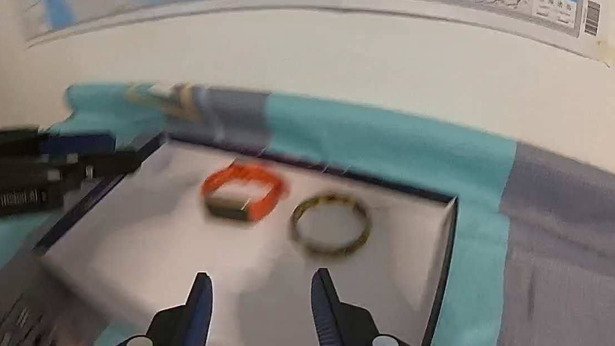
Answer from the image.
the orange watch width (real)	72 millimeters
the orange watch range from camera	265 millimeters
